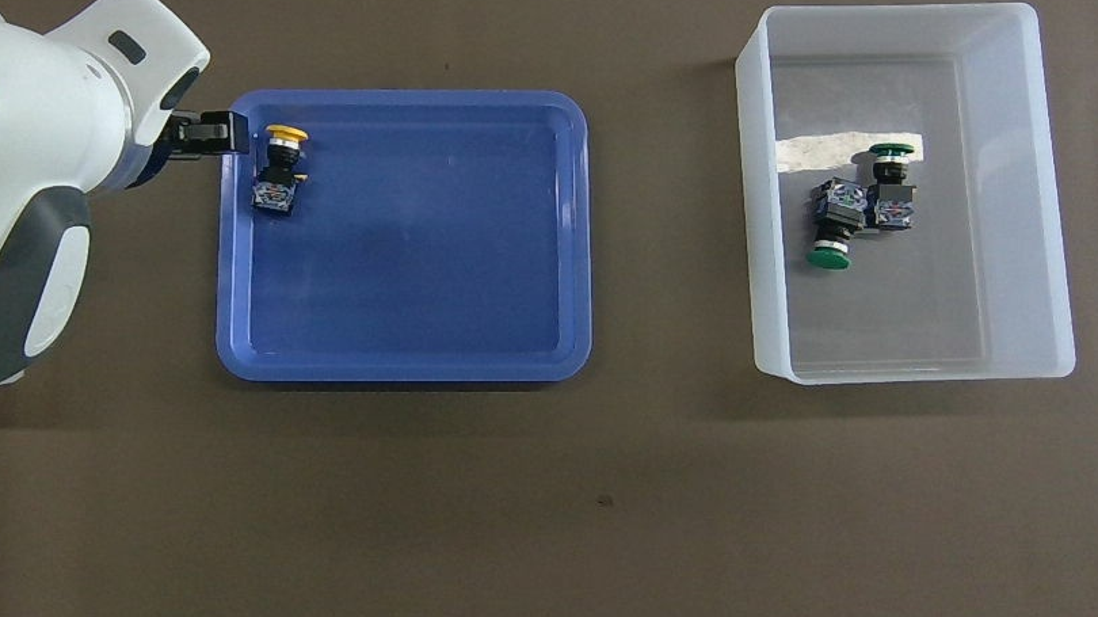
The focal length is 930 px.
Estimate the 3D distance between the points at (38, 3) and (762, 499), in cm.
83.2
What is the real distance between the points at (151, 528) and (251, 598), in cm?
11.2
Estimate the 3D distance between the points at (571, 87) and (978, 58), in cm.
38.6
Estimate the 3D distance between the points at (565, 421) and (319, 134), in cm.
35.7
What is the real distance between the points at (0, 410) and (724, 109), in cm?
73.5
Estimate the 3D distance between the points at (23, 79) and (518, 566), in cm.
62.4
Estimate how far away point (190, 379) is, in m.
0.858
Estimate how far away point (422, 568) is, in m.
0.844
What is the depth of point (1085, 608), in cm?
84.5
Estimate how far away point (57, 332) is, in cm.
48.3
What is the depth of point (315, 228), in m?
0.883
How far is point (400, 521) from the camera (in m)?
0.849
